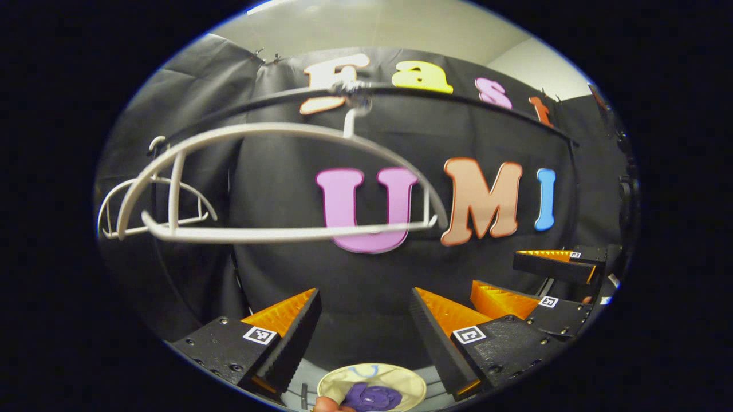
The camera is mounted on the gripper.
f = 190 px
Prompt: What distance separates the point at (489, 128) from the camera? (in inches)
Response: 17.8 inches

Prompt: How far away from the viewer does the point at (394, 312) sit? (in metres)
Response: 0.545 metres

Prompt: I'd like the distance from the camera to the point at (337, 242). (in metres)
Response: 0.517 metres

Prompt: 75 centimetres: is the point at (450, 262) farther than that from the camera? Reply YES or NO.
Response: NO

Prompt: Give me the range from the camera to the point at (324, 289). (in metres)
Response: 0.521 metres

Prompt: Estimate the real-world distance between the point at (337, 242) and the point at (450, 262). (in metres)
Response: 0.366 metres

